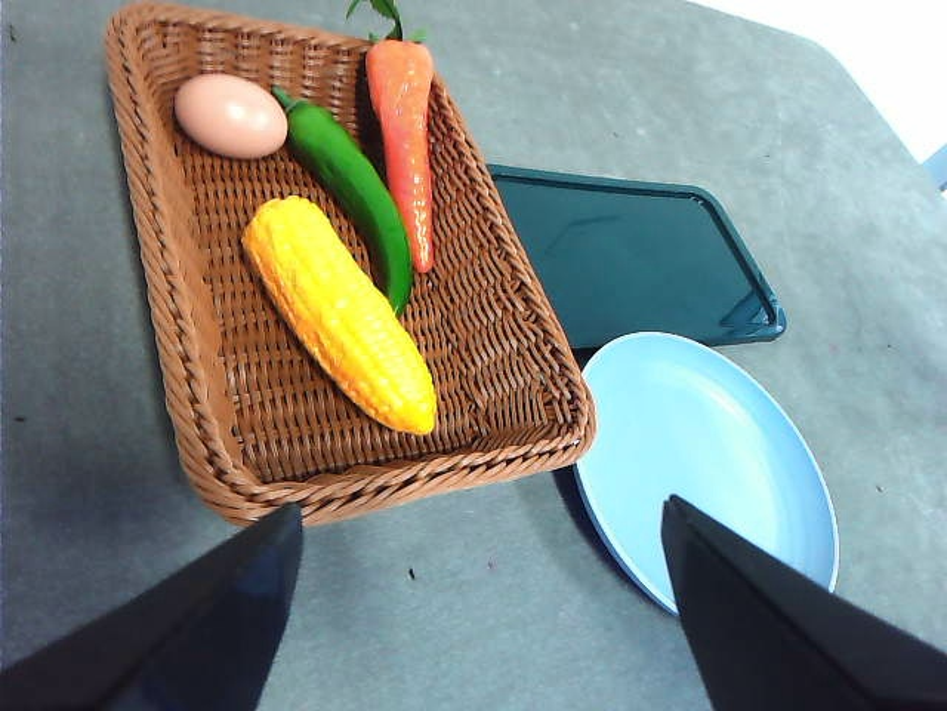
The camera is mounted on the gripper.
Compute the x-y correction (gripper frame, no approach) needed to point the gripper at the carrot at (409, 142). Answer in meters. left by 0.047 m and up by 0.049 m
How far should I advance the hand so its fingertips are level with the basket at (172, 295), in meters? 0.164 m
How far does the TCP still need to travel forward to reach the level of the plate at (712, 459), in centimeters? 30.2 cm
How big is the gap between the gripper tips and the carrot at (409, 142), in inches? 12.9 in
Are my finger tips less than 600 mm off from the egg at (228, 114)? yes
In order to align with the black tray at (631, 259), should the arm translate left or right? right
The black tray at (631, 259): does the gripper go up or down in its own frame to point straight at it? down
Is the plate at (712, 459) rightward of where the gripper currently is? yes
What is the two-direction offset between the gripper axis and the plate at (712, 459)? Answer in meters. right by 0.155 m and down by 0.157 m
